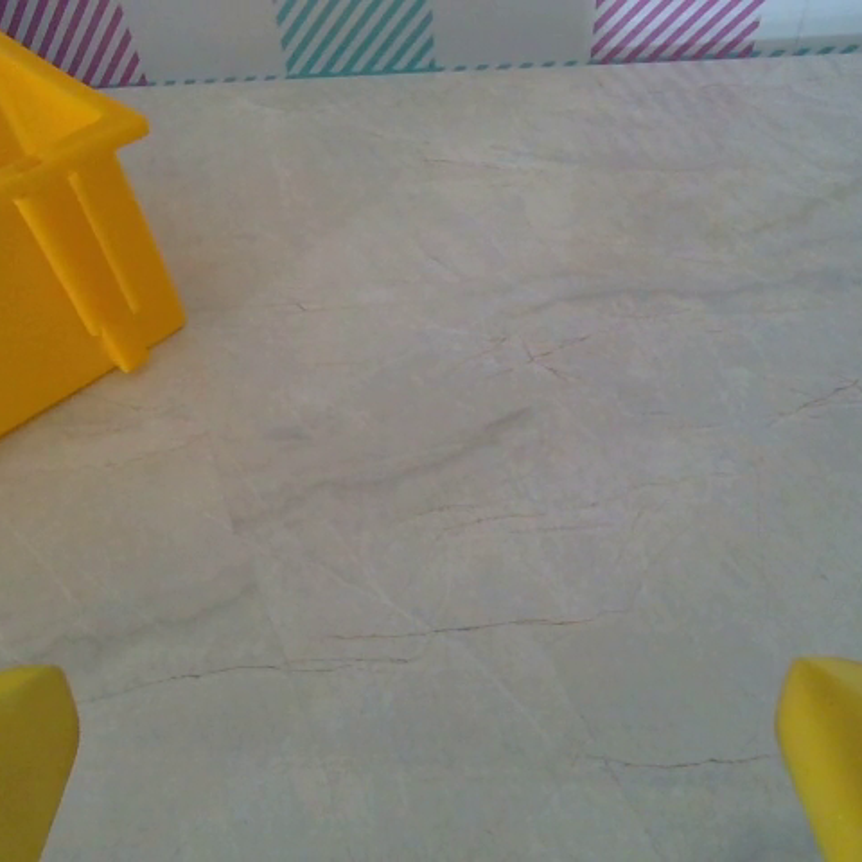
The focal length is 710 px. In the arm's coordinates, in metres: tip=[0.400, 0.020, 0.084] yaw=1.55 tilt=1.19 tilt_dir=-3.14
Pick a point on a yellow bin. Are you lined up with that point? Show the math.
Yellow bin: pixel (9, 279)
Spot straight below the gripper: (445, 832)
Gap right in the image ≈ -0.117 m
Gap up in the image ≈ 0.128 m
Image right, in the arm's axes = (cos(yaw), sin(yaw)) = (cos(1.55), sin(1.55)) = (0.021, 1.000)
Image up, in the arm's axes = (-sin(yaw), cos(yaw)) = (-1.000, 0.021)
Move = gap right * image right + gap up * image up = -0.117 * (0.021, 1.000) + 0.128 * (-1.000, 0.021) = (-0.130, -0.114) m
New position = tip + move = (0.400, 0.020) + (-0.130, -0.114) = (0.270, -0.094) m
Distance to move = sqrt((-0.130)^2 + (-0.114)^2) = 0.173 m
Lined up (within 0.02 m)? 0.173 >= 0.02, so no
